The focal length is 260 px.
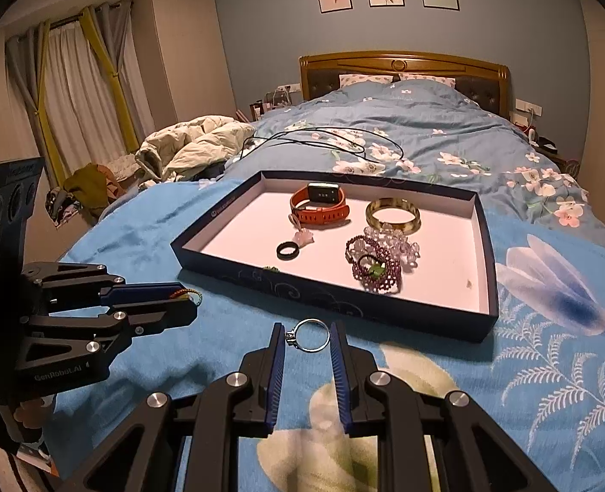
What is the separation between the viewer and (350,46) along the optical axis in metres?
1.774

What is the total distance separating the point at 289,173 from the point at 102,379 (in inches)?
12.85

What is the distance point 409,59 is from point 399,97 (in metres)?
0.659

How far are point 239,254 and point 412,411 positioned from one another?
0.770 ft

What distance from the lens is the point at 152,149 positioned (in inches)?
28.35

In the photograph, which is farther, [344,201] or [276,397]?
[344,201]

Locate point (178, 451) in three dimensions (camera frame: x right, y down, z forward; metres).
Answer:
(-0.039, 0.063, 0.056)

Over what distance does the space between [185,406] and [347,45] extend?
99.61 inches

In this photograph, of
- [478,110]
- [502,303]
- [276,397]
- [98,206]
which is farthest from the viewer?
[98,206]

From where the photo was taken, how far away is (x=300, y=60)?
2013 mm

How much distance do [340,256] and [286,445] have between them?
16.9 centimetres

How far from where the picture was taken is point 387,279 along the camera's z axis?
20.1 centimetres

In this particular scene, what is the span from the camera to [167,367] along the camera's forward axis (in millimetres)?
169

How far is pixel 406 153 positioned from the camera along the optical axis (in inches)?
30.30

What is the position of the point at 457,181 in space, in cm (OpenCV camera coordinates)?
(39.3, -17.2, 57.1)

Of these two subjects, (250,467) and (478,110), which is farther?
(478,110)

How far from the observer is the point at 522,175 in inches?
21.13

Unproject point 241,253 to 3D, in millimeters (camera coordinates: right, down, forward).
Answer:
(-64, 7, 269)

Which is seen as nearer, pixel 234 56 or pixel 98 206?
pixel 98 206

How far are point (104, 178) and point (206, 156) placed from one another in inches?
55.38

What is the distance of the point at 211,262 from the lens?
0.750ft

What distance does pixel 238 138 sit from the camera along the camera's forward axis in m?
0.953

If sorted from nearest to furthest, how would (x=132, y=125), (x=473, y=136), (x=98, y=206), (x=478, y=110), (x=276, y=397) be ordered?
(x=276, y=397) → (x=473, y=136) → (x=478, y=110) → (x=98, y=206) → (x=132, y=125)
